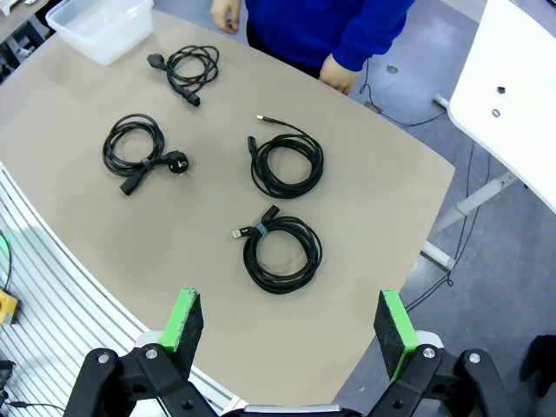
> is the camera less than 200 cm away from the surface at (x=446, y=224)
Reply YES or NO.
YES
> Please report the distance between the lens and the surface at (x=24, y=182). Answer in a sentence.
The camera's distance to the surface at (x=24, y=182) comes out to 54 cm.
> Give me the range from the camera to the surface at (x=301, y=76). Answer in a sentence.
From where the picture was taken, the surface at (x=301, y=76) is about 65 cm away.
